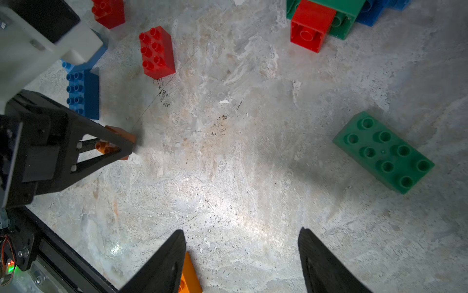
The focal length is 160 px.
fingertips to the green oblong brick along approach axis (centimeters) = 5.7
gripper aim correction toward the green oblong brick (centimeters) = 11.8 to the right, then 2.2 up
